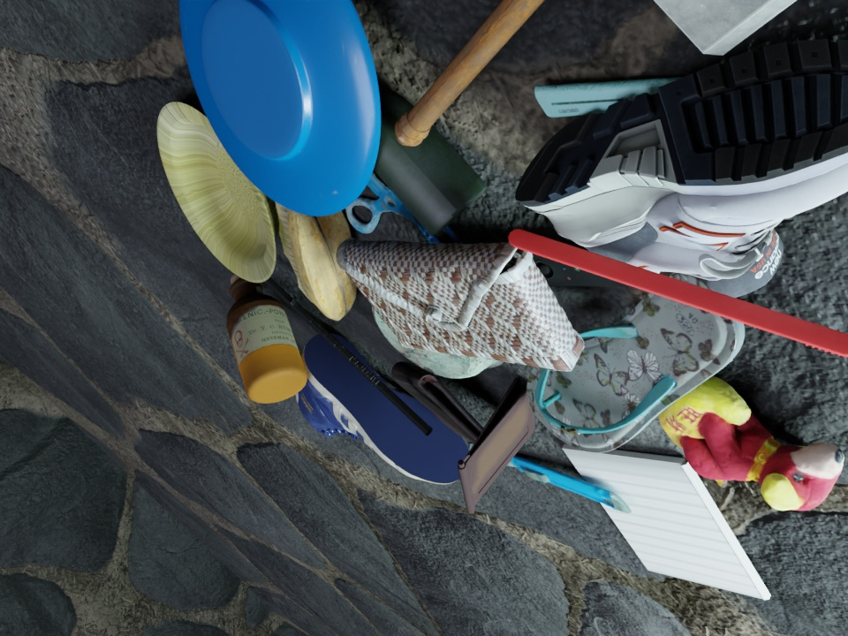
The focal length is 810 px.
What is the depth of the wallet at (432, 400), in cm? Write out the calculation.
Edge pixels: (396, 363), (481, 434)
Physical span across the line of sight: about 11.8 cm
Span in pixels = sqrt((481 - 396)^2 + (434 - 363)^2) = 111 px
Distance = focal length * physical span / span in pixels = 810 * 11.8 / 111 = 86.1 cm
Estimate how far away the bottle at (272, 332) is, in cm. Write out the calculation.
Edge pixels: (237, 276), (279, 402)
Physical span across the line of sight: about 15.0 cm
Span in pixels = sqrt((279 - 237)^2 + (402 - 276)^2) = 133 px
Distance = focal length * physical span / span in pixels = 810 * 15.0 / 133 = 91.4 cm
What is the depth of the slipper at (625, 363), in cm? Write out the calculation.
Edge pixels: (550, 433), (707, 312)
Physical span across the line of sight: about 15.5 cm
Span in pixels = sqrt((707 - 550)^2 + (433 - 312)^2) = 198 px
Distance = focal length * physical span / span in pixels = 810 * 15.5 / 198 = 63.4 cm
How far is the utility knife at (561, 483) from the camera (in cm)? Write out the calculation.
Edge pixels: (508, 462), (629, 507)
Physical span across the line of sight: about 14.1 cm
Span in pixels = sqrt((629 - 508)^2 + (507 - 462)^2) = 129 px
Distance = focal length * physical span / span in pixels = 810 * 14.1 / 129 = 88.5 cm
